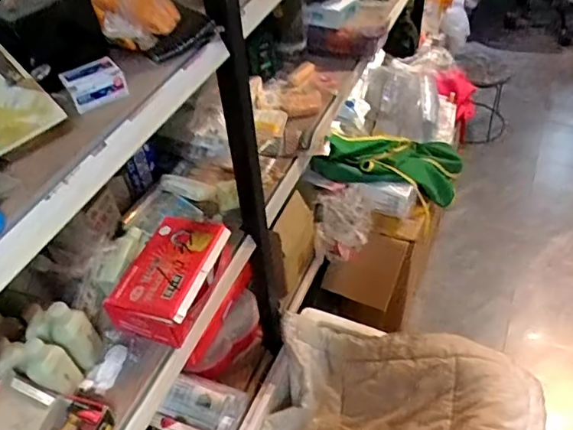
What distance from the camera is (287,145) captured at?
3.419 feet

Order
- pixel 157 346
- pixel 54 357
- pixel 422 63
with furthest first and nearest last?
pixel 422 63, pixel 157 346, pixel 54 357

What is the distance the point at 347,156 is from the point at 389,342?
1.792ft

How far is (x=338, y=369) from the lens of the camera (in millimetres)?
1156

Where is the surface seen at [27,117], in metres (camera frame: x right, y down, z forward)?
(-0.218, -0.082, 0.437)

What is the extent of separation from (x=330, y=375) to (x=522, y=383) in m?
0.400

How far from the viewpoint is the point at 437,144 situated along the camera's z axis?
1652 mm

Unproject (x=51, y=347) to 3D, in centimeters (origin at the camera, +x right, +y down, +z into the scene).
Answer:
(-28.9, 16.4, 64.0)

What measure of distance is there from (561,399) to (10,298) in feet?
5.917

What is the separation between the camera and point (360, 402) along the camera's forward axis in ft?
3.715

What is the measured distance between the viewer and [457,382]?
42.02 inches

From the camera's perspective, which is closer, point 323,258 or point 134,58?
point 134,58

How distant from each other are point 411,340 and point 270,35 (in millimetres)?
750

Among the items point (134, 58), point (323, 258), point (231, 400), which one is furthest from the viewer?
point (323, 258)

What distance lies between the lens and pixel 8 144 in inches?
16.80

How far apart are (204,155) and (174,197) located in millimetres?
113

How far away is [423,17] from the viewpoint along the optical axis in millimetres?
2159

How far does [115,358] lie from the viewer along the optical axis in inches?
27.31

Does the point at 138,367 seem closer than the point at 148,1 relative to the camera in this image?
No

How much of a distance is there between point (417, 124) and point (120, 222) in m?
1.132

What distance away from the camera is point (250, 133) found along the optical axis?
74.9cm

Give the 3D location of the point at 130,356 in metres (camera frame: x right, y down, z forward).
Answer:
(-0.216, 0.195, 0.718)

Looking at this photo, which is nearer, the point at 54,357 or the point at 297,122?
the point at 54,357
